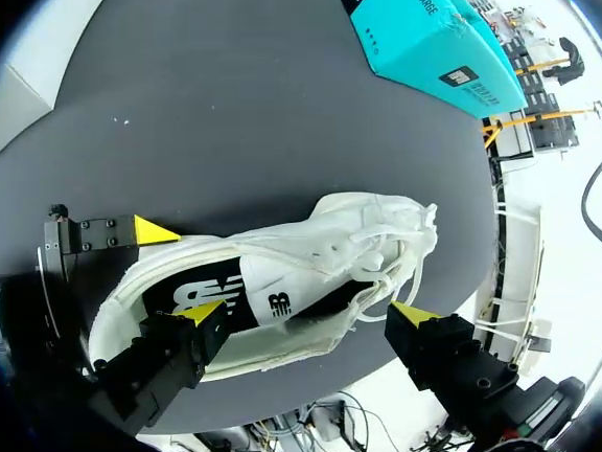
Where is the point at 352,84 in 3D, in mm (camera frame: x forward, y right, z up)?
(227, 62, 175)

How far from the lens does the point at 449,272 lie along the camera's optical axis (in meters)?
0.31

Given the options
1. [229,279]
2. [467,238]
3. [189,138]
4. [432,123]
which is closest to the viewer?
[229,279]

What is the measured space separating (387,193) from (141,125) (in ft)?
0.89

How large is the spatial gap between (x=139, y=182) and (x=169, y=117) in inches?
2.49

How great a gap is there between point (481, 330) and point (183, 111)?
11.451 feet

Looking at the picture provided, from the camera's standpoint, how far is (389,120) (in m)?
0.25

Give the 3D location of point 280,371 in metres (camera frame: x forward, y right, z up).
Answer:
(0.199, -0.023, -0.155)

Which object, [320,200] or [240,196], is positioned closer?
[240,196]

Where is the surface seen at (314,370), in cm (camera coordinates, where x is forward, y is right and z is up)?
(21.4, 1.3, -16.6)

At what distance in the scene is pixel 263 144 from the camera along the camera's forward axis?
0.19 metres

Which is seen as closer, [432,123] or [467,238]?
[432,123]

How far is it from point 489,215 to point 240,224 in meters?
0.54

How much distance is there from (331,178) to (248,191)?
0.08 metres

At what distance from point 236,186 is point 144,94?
13.7 cm

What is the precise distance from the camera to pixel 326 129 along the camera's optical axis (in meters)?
0.21

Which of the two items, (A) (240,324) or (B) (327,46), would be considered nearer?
(A) (240,324)

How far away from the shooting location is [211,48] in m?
0.16

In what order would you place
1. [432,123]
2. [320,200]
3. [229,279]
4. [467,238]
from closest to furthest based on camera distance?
[229,279] < [320,200] < [432,123] < [467,238]

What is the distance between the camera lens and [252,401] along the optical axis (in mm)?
187

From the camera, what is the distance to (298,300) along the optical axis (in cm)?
12.4

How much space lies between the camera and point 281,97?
0.20 m

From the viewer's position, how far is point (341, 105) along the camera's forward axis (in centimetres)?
22.1
